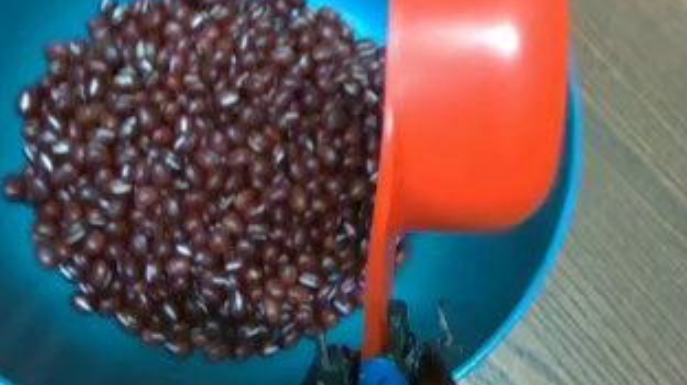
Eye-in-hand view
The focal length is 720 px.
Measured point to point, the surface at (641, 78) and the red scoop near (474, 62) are 23.9 centimeters apart.
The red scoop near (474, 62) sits 10.9 centimeters from the camera.
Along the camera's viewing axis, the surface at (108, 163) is 20.7 centimeters out.
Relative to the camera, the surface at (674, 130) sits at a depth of 31.0 centimeters.
